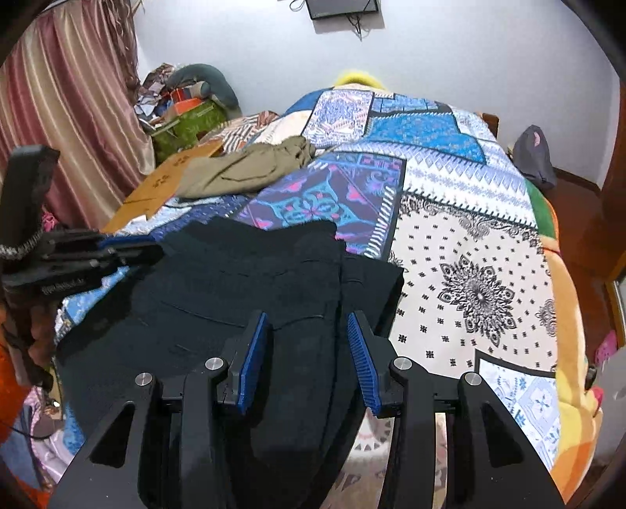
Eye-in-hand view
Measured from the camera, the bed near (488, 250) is 232 mm away.
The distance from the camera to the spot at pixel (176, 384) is 70 mm.
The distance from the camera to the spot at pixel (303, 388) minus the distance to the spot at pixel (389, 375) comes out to 31 mm.
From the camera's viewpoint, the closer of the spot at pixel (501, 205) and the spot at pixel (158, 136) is the spot at pixel (501, 205).
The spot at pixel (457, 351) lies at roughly 150 mm from the camera.
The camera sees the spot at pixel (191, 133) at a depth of 1344 mm.
